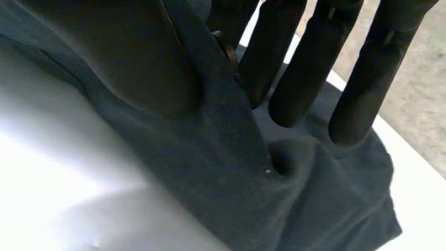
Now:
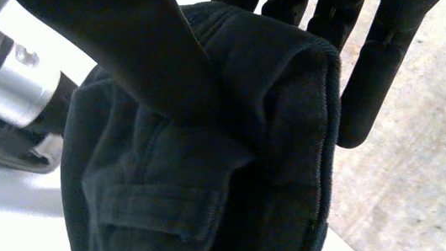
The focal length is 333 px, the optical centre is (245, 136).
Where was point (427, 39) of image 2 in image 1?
out of view
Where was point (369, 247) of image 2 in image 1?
hidden
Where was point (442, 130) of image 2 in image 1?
out of view
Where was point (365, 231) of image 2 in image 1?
hidden
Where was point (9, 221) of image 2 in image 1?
out of view
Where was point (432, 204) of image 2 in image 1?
out of view
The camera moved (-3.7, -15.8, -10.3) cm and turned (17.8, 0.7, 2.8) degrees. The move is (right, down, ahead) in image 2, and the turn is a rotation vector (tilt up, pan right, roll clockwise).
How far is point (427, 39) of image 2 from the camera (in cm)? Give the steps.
Same point in image 1: out of view, so can't triangulate
Depth ≈ 74.7 cm
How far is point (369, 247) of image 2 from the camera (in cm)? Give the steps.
Same point in image 1: hidden, so can't triangulate
Depth ≈ 77.1 cm
